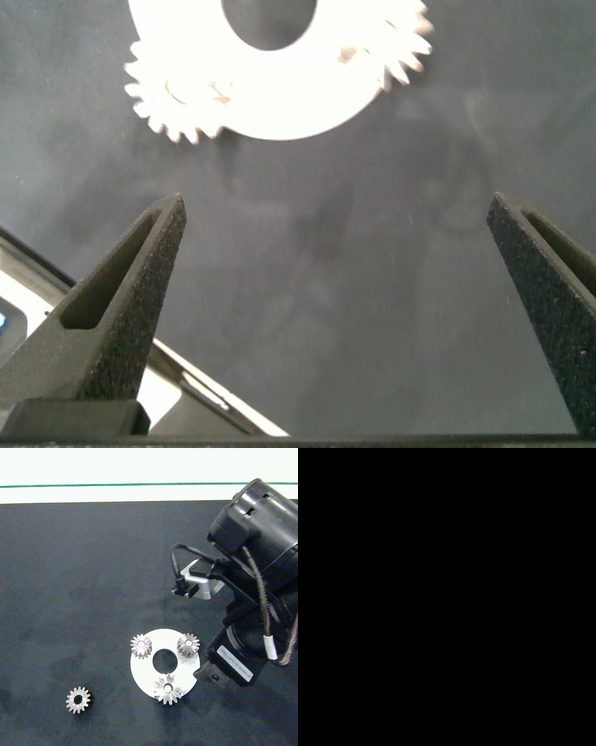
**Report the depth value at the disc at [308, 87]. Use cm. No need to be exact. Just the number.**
21

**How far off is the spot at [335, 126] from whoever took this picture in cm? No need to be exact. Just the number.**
23

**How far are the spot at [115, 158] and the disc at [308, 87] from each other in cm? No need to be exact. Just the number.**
13

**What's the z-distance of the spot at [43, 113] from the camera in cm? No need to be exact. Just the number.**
24

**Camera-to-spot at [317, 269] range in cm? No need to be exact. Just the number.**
28

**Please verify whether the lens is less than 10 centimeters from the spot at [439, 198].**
nope

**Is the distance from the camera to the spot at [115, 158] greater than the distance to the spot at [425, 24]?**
yep

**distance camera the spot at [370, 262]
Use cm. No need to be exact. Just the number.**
27

